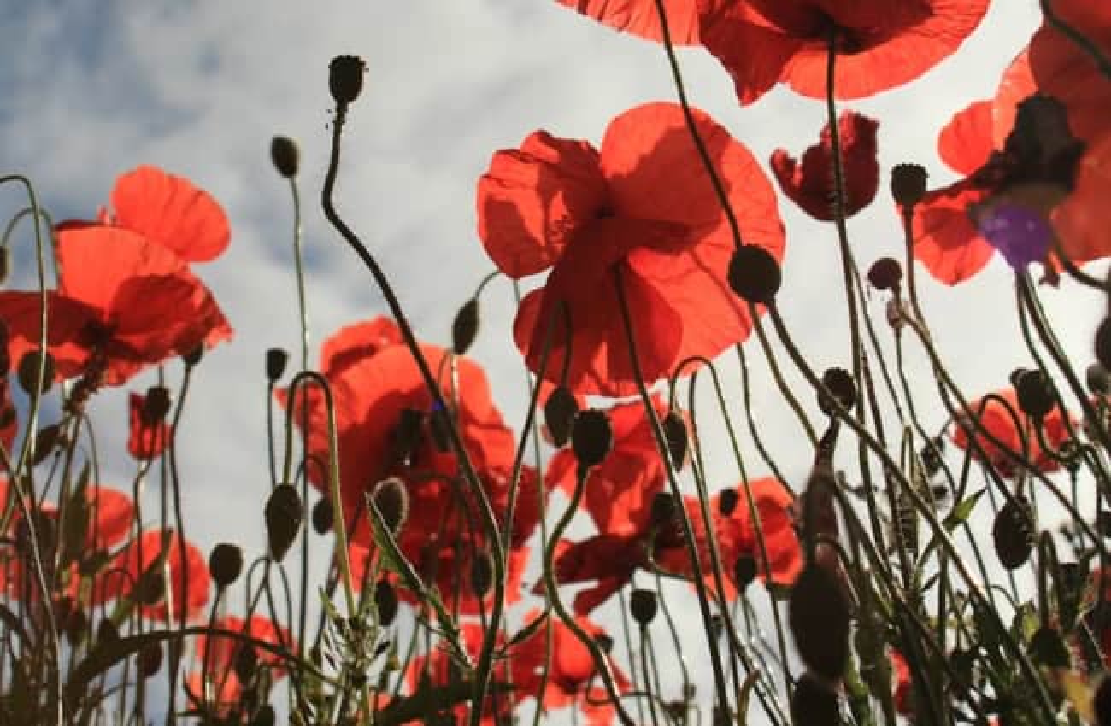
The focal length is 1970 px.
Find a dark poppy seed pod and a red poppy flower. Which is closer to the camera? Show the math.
Dark poppy seed pod: pixel (821, 622), depth ≈ 30.0 cm
Red poppy flower: pixel (626, 236), depth ≈ 47.4 cm
Comparison: 30.0 < 47.4
Answer: dark poppy seed pod
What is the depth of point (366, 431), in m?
0.625
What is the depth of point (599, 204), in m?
0.504
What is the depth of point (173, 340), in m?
0.654
